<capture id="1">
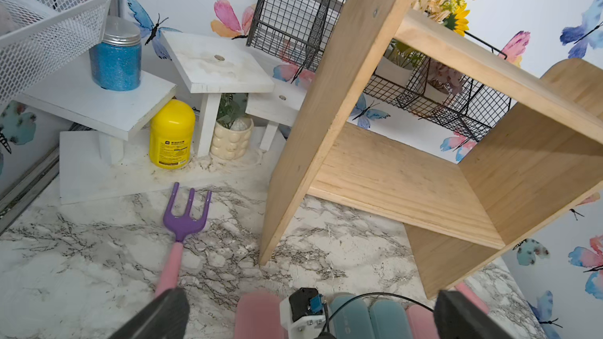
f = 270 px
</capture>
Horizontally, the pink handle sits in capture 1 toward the left.
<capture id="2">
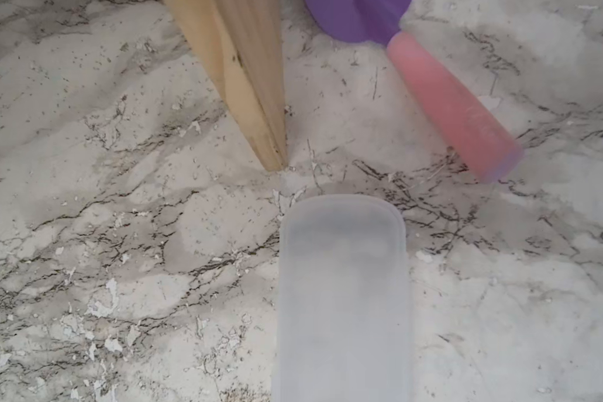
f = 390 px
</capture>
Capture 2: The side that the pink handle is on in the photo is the right.
